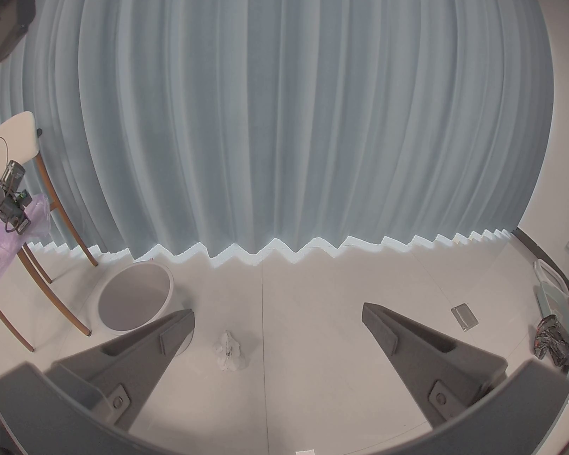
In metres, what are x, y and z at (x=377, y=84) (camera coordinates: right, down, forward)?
(0.285, -0.431, 0.425)

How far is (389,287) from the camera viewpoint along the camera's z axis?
2.085 feet

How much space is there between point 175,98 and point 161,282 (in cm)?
61.4

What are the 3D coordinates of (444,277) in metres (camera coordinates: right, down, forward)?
(0.721, 0.231, 0.649)

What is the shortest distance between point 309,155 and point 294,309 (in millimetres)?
501

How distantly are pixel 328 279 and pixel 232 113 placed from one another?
0.663m

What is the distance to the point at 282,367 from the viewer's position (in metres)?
0.435

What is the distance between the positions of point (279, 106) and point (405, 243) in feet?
2.796

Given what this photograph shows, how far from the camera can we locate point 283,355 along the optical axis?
1.510ft

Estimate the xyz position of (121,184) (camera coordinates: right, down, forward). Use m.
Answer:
(-0.656, -0.171, 0.568)

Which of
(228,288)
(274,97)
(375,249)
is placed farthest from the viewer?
(375,249)

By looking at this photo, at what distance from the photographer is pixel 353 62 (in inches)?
15.83

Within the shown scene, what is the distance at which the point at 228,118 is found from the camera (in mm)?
508

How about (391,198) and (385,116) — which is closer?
(385,116)

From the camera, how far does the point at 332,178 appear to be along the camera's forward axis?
636 millimetres

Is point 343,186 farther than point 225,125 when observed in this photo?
Yes

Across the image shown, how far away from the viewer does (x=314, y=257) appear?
0.771 m

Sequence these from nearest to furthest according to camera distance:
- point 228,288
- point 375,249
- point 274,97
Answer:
point 274,97 < point 228,288 < point 375,249

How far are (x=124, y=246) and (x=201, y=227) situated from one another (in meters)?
0.514

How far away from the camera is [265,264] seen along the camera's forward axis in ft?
2.428

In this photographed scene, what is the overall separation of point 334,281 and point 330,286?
3.0 centimetres

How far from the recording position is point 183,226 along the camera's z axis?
740mm

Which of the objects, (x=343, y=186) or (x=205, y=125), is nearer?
(x=205, y=125)
